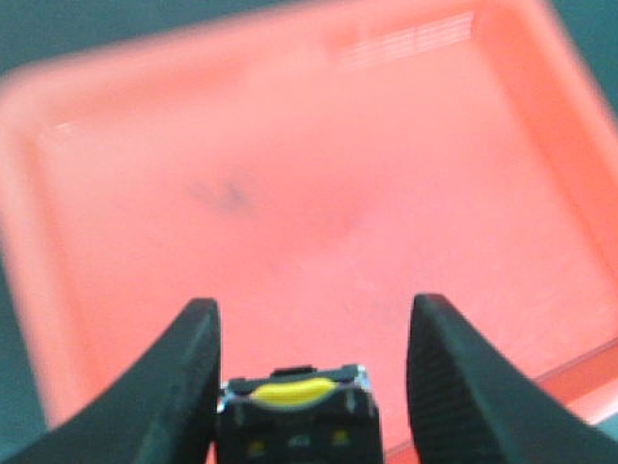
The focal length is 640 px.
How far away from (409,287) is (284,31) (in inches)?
6.18

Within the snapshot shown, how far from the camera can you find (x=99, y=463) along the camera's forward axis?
68 millimetres

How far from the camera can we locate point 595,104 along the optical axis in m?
0.36

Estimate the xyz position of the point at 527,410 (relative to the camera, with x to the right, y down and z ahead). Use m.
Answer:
(0.027, 0.022, 0.081)

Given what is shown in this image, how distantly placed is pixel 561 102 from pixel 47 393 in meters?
0.31

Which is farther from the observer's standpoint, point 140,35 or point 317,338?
point 140,35

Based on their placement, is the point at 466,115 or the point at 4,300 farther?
the point at 466,115

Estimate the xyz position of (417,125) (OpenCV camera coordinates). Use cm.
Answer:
(6.5, -6.4, 37.8)

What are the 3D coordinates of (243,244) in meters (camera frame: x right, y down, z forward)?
(-0.034, 0.007, 0.339)

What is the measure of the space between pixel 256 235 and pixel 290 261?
23mm

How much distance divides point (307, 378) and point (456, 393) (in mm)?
31

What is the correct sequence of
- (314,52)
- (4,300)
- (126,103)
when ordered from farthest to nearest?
(314,52) → (126,103) → (4,300)

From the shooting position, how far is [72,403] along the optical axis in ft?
0.98

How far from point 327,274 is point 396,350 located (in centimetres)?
5.3

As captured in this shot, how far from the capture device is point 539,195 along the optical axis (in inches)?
15.00

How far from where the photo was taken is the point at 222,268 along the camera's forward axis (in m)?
0.33

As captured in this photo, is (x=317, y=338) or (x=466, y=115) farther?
(x=466, y=115)

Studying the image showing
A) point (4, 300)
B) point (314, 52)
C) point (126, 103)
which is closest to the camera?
point (4, 300)

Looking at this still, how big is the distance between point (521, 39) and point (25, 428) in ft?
1.09

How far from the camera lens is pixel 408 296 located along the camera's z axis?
1.144 ft

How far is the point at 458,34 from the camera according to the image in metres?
0.40

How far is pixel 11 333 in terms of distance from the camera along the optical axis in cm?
30.8

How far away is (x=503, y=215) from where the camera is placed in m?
0.37
